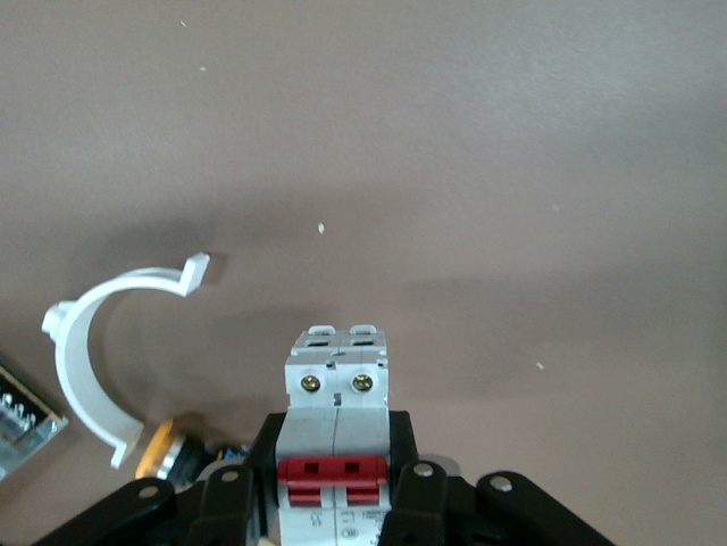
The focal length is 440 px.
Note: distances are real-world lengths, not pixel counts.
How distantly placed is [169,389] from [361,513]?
0.200 metres

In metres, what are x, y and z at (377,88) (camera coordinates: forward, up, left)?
(0.235, 0.100, -0.006)

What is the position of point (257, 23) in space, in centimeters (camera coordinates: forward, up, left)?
(22.9, 13.2, 5.7)

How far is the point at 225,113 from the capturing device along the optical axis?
241 millimetres

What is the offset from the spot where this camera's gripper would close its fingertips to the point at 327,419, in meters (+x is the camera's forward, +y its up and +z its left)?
(-0.021, 0.013, 0.002)

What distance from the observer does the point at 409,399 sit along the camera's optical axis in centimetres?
28.1

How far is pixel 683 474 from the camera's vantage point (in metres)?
0.287

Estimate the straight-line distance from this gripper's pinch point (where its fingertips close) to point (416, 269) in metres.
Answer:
0.121

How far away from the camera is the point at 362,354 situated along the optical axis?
0.505ft

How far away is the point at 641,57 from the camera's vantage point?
225 millimetres

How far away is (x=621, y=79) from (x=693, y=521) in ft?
0.958

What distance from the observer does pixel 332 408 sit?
5.81 inches

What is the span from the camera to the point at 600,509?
0.974 ft

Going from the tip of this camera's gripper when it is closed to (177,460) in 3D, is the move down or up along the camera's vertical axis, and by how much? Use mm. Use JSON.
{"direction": "down", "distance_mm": 54}

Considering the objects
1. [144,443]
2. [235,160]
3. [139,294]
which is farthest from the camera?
[144,443]

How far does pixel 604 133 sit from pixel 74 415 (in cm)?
37.3

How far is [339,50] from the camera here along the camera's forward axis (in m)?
0.231

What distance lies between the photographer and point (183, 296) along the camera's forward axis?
10.63 inches

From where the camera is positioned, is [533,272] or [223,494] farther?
[533,272]

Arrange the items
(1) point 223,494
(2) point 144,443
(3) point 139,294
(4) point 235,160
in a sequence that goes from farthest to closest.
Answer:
(2) point 144,443
(3) point 139,294
(4) point 235,160
(1) point 223,494

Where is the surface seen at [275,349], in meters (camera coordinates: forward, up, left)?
(0.276, -0.047, 0.057)

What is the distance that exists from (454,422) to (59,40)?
12.53 inches

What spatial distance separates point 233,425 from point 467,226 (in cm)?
19.8

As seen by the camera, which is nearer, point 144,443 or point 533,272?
point 533,272

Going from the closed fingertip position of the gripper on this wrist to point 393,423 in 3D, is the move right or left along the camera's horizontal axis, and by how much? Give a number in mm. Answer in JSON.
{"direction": "right", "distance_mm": 20}

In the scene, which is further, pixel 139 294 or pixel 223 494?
pixel 139 294

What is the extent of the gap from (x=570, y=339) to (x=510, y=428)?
0.229 feet
